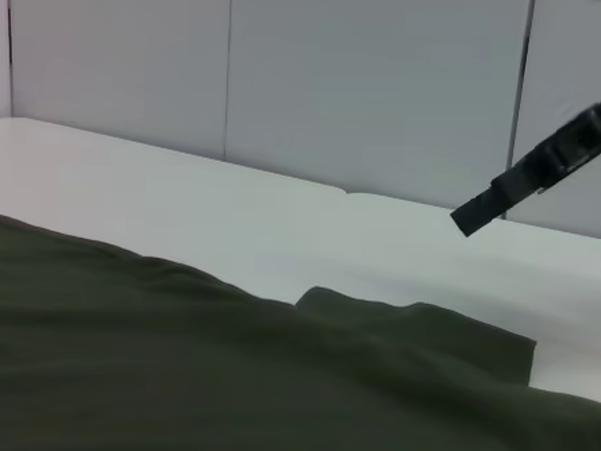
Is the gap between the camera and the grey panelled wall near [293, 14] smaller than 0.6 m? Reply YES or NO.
NO.
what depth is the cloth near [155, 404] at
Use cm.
About 47.4 cm.
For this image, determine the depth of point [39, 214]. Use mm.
About 794 mm.
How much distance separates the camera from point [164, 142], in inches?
About 42.9 in.
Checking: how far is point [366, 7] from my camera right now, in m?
About 0.903 m.
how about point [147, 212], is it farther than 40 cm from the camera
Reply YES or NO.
YES.
